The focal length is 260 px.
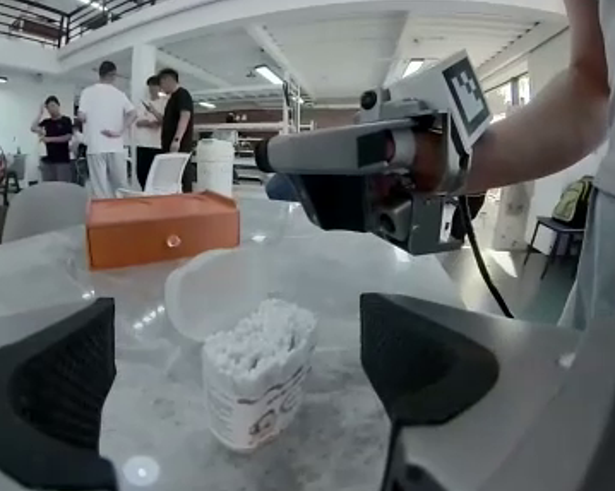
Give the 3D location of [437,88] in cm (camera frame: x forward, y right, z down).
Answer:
(16.5, 10.2, -10.7)

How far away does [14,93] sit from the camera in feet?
7.33

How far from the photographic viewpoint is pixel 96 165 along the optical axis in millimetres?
1623

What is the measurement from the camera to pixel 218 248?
0.41 meters

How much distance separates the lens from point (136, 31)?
2.10 metres

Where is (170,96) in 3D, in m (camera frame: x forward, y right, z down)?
(2.057, -1.360, -1.491)

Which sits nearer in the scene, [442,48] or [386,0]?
[386,0]

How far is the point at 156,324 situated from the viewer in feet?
0.77

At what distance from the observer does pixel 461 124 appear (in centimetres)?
16.7

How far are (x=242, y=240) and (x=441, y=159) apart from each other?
37.5cm

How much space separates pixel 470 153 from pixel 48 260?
52.0 cm

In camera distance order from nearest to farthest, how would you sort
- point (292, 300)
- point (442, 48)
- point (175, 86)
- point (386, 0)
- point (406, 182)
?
point (406, 182), point (292, 300), point (386, 0), point (175, 86), point (442, 48)

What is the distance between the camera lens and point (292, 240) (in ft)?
1.67

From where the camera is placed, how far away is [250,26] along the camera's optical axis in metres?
2.29

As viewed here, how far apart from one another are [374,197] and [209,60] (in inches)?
204.12

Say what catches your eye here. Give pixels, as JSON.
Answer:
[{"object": "cotton swab container", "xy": [259, 370]}]

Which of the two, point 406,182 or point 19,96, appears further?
point 19,96

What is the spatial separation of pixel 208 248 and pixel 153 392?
260 mm
